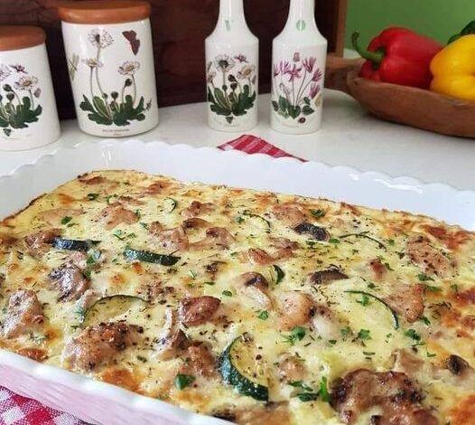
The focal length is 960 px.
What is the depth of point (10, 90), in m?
0.94
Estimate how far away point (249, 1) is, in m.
1.09
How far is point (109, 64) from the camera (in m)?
0.95
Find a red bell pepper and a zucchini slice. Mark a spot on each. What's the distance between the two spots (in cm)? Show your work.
Red bell pepper: pixel (398, 57), depth ≈ 106.1 cm
Zucchini slice: pixel (244, 369), depth ≈ 64.5 cm
Gap across the image ≈ 32.7 cm
Depth gap = 106.1 − 64.5 = 41.6 cm
Distance = √(gap across the image² + depth gap²) = √(32.7² + 41.6²) = 52.9 cm
